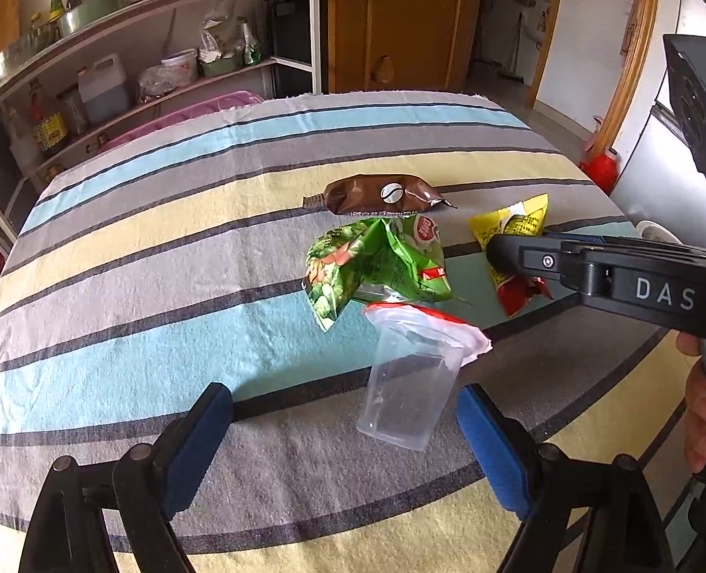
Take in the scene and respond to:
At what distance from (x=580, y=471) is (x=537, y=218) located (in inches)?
4.91

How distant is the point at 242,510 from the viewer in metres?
0.085

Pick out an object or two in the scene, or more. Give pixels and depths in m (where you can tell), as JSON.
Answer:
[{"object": "green snack bag", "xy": [381, 263], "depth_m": 0.113}, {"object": "brown wrapper", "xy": [383, 195], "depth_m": 0.167}, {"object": "clear plastic cup", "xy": [408, 390]}, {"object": "metal shelf rack", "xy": [314, 31]}]

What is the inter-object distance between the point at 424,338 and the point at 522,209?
0.344 feet

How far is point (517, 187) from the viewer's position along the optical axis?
0.682 feet

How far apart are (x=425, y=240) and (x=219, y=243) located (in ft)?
0.356

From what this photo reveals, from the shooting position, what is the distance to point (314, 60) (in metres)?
0.734

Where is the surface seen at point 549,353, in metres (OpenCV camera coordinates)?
(0.096, 0.031, 0.127)

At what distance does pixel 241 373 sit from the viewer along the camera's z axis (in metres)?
0.117

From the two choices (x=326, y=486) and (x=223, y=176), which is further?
(x=223, y=176)

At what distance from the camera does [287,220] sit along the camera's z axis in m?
0.171

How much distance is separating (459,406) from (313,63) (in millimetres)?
968

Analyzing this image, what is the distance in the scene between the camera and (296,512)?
0.087 m

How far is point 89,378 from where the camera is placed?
107 mm

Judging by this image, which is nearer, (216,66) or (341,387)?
(341,387)

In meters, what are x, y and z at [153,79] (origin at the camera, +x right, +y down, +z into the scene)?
(-0.623, -0.670, 0.670)

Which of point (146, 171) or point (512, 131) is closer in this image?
point (146, 171)

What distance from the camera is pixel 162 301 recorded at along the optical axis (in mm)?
136
